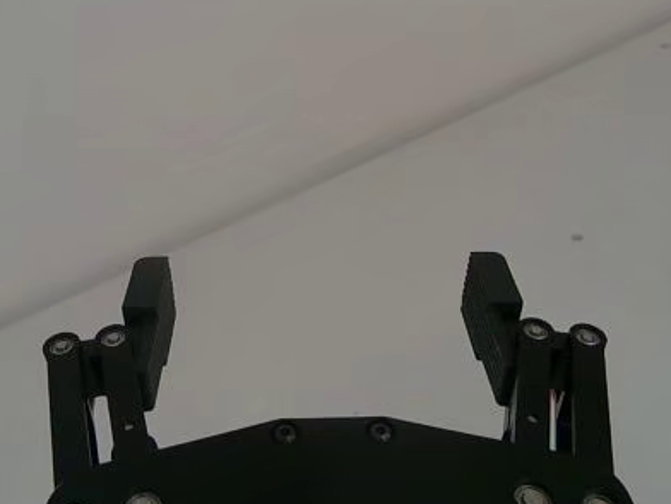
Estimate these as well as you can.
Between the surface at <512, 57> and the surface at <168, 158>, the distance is 26 cm.
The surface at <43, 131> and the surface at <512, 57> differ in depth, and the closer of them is the surface at <43, 131>.
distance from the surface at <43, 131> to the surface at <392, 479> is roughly 28 cm
